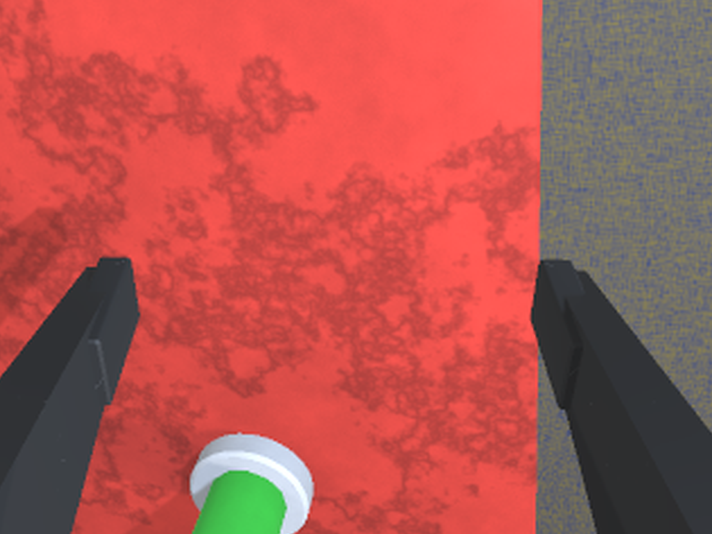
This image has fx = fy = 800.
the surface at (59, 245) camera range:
53 centimeters.
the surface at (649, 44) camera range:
117 centimeters.
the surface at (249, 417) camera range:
58 centimeters.
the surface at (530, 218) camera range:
46 centimeters.
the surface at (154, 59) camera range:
45 centimeters.
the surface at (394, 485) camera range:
59 centimeters.
